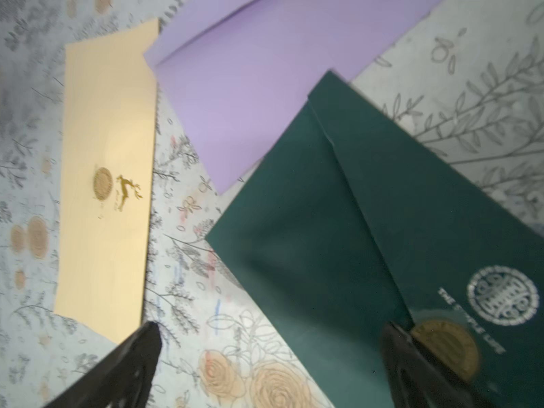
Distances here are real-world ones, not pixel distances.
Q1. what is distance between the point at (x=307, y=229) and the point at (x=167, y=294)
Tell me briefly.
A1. My estimate is 10.8 cm.

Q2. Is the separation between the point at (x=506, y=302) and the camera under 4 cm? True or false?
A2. False

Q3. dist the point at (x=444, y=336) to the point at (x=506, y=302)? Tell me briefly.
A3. That's roughly 2.5 cm.

